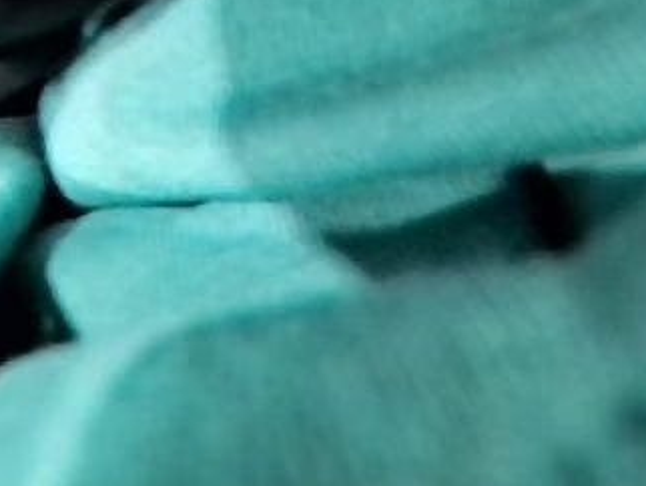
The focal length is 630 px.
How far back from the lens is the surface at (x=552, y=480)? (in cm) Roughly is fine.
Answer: Roughly 6 cm
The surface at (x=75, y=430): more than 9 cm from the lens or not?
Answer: Nope
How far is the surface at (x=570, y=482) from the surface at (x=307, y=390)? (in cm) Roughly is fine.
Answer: Roughly 3 cm
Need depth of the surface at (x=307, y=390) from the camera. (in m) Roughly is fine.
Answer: Roughly 0.07 m
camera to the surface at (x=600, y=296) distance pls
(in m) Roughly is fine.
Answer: Roughly 0.07 m
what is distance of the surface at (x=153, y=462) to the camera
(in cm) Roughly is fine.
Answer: Roughly 6 cm
